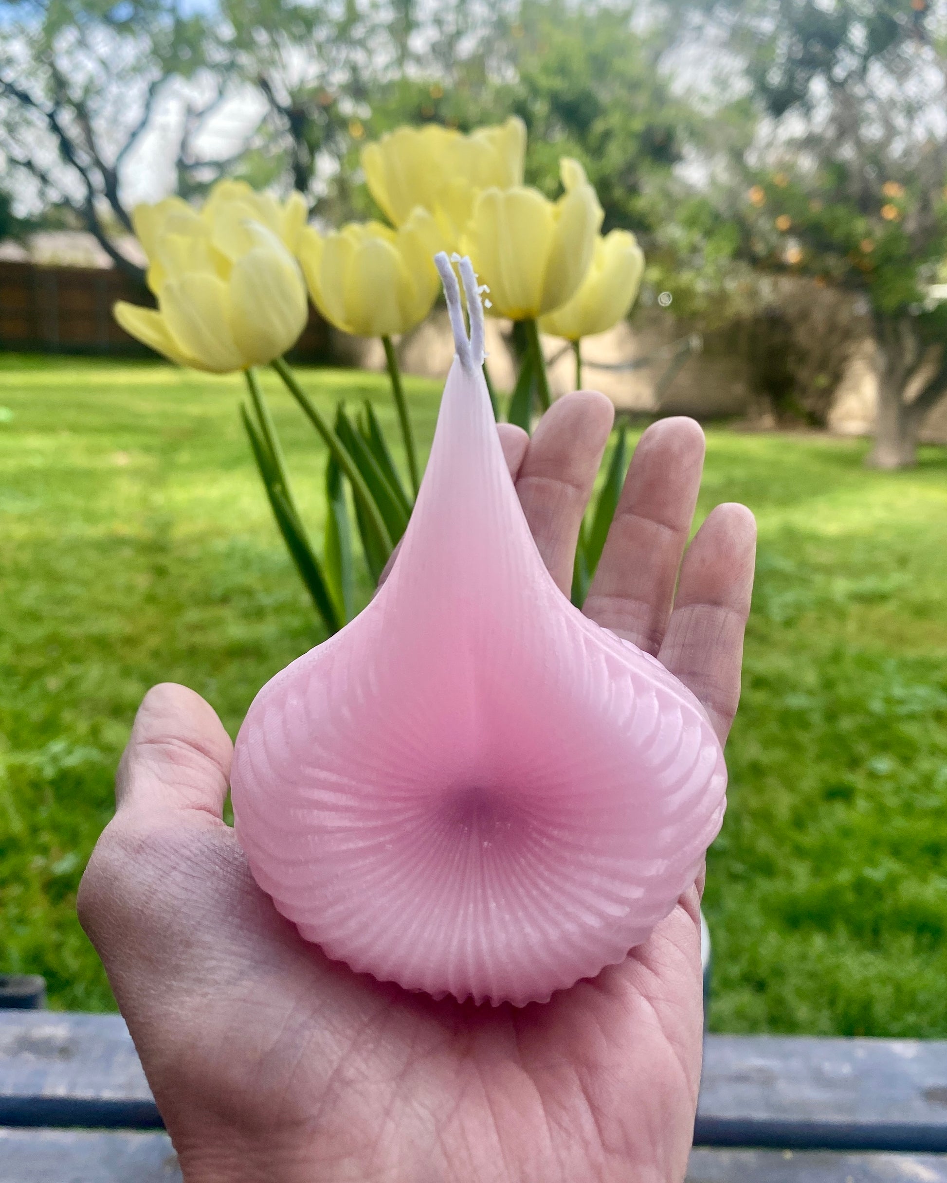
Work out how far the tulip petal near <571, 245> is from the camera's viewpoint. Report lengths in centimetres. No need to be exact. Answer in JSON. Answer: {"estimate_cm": 46}
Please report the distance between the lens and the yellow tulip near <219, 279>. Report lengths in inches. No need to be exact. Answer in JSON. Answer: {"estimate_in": 18}
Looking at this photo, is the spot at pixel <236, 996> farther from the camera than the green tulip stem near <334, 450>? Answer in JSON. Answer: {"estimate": false}
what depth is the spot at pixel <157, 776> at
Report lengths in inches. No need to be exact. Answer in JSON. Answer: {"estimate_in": 18}
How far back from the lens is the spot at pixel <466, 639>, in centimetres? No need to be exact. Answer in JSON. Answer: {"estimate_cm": 36}
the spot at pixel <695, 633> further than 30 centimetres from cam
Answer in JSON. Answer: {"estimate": true}
